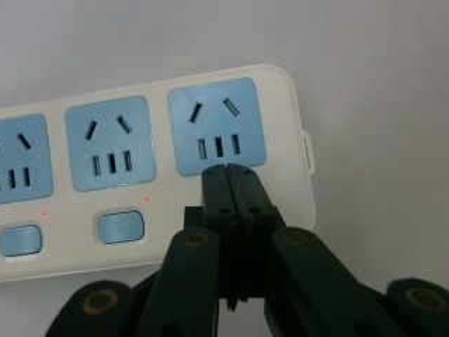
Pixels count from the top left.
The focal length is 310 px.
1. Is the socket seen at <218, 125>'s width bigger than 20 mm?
Yes.
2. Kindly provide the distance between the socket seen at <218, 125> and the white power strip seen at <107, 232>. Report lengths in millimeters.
60 mm.
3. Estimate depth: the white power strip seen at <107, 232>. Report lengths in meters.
0.118 m.
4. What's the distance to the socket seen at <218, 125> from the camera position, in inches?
4.6 in.
